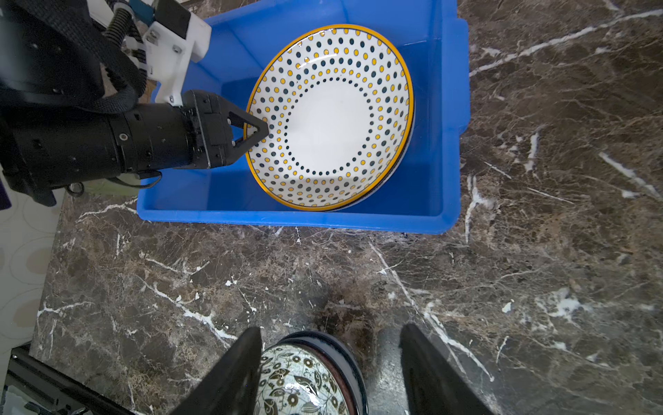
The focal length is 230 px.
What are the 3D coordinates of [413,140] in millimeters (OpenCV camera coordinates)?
(98, -74, 281)

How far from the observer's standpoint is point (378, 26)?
277mm

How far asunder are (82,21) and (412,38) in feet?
1.006

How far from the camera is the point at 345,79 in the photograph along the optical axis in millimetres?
287

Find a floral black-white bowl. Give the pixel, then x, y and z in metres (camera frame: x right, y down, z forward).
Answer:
(297, 381), at (-0.037, 0.179, 0.252)

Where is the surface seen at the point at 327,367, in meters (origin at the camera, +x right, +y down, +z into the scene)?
(-0.004, 0.130, 0.199)

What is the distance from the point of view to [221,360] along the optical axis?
0.073m

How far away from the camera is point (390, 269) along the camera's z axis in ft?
0.903

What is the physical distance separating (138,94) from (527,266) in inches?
14.85

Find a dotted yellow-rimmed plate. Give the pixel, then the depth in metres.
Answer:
[330, 118], 0.288 metres

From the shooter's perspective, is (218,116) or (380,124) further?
(380,124)

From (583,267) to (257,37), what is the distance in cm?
43.3

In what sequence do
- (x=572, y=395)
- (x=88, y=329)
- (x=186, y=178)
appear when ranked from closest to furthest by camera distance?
(x=572, y=395)
(x=186, y=178)
(x=88, y=329)

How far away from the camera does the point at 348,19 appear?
0.271 metres

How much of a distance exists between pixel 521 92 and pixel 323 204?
0.246m

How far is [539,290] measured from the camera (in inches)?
8.92

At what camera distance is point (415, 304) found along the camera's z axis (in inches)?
10.28

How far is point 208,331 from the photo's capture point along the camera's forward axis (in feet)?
1.140

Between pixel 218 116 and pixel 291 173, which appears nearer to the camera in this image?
pixel 218 116

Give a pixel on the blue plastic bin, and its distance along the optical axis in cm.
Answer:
[287,218], 21.8 cm
